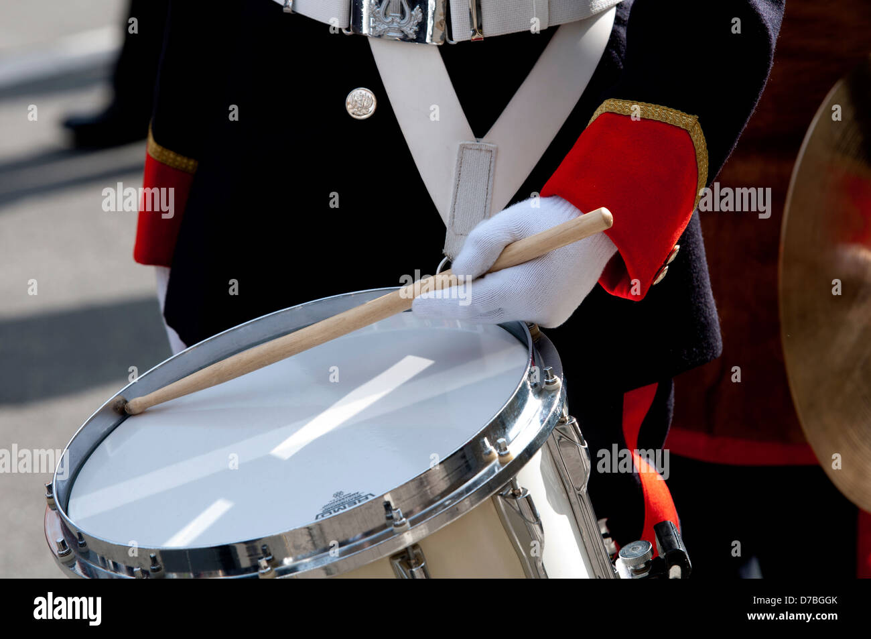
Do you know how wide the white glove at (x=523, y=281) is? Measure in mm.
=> About 82 millimetres across.
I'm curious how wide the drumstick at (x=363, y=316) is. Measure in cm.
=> Just about 1.5 centimetres.
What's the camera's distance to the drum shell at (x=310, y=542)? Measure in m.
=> It's 0.932 metres away.
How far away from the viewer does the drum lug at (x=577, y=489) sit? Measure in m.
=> About 1.045 metres from the camera.
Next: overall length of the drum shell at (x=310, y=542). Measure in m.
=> I'd guess 0.324 metres.
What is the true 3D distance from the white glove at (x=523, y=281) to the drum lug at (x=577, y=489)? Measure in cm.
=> Around 15.1 centimetres, point to point.
